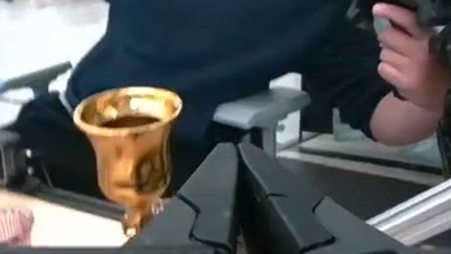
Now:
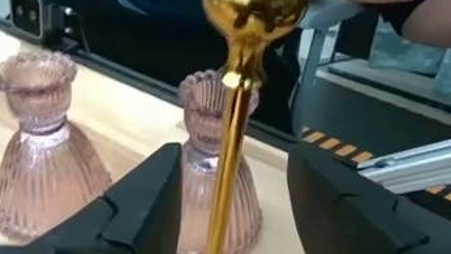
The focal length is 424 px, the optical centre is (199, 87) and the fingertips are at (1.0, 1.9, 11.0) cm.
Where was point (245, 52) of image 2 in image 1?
[137, 214]
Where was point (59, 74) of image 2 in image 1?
[18, 228]
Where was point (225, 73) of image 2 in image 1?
[127, 228]
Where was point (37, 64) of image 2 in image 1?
out of view
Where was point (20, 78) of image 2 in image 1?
out of view
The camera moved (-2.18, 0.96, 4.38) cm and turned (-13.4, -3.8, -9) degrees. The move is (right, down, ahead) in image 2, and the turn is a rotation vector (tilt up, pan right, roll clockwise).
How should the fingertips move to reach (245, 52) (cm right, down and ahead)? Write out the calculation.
Match in image 1: (137, 214)
Lens distortion: small
Corrected for the turn = (137, 214) rotated by (13.4, 3.8, 9) degrees = (157, 103)
Parallax in x = 157 - 245 = -88 px
Pixels from centre = 157 - 199 = -42 px
Depth = (focal length * move right - pixels from centre * move ahead) / parallax = (424 * (-2.18) - (-42) * 4.38) / (-88) = (-924.32 - (-183.96)) / (-88) = -740.36 / (-88) = 8.4 cm
Right of the camera = (x - centre x) * depth / focal length = (245 - 199) * 8.4 / 424 = 0.9 cm
Down from the camera = (y - centre y) * depth / focal length = (52 - 87) * 8.4 / 424 = -0.7 cm
Offset = (right, down, depth) - fingertips = (0.9, -0.7, 8.4) - (1.0, 1.9, 11.0) = (-0.1, -2.6, -2.6) cm
Between the fingers? no
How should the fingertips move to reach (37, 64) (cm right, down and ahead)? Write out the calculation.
Match in image 1: out of view, so can't triangulate
Depth by eye ~ 19.8 cm
Right of the camera = (x - centre x) * depth / focal length = (37 - 199) * 19.8 / 424 = -7.6 cm
Down from the camera = (y - centre y) * depth / focal length = (64 - 87) * 19.8 / 424 = -1.1 cm
Offset = (right, down, depth) - fingertips = (-7.6, -1.1, 19.8) - (1.0, 1.9, 11.0) = (-8.6, -3.0, 8.8) cm
Between the fingers? no
